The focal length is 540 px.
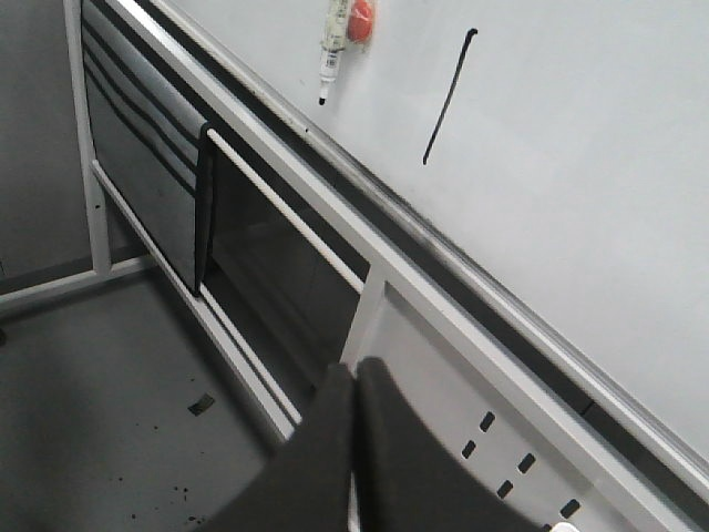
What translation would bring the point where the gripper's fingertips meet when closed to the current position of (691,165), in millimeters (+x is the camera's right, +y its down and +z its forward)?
(154, -73, 137)

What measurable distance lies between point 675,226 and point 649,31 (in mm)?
93

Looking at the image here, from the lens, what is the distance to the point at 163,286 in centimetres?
143.0

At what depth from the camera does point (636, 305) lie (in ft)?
0.962

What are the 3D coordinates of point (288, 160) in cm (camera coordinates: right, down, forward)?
(-6.7, -9.0, 51.8)

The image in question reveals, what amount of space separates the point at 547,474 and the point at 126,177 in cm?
79.7

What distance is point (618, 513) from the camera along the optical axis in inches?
13.90

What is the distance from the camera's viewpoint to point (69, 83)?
0.979 metres

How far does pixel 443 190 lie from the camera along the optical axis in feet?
1.237

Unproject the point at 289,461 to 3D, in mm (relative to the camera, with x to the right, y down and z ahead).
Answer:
(-10, 29, 75)

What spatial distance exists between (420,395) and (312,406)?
0.403 m

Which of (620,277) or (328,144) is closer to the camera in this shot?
(620,277)

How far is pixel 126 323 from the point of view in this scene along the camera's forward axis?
1.329 metres

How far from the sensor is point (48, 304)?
4.327 feet

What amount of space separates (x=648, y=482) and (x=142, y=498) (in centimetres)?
96.8

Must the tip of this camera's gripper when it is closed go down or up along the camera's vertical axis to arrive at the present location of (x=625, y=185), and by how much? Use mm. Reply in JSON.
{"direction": "up", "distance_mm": 67}

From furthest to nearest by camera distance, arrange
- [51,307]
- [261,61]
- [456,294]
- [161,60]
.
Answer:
[51,307], [161,60], [261,61], [456,294]

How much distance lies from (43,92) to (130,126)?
27.6 centimetres

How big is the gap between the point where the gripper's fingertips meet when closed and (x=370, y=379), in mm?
19

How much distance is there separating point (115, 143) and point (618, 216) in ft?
2.757

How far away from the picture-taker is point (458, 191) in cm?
36.7

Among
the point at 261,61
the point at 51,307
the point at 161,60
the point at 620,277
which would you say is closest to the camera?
the point at 620,277

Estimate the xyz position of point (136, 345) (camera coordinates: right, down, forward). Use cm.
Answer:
(-52.4, 21.4, 128.8)

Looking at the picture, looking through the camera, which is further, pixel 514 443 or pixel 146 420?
pixel 146 420

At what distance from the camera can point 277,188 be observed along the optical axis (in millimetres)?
564

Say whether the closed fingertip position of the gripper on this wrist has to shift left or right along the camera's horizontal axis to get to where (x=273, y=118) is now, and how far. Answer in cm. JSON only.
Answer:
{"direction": "left", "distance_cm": 8.3}

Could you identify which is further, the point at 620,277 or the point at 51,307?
the point at 51,307
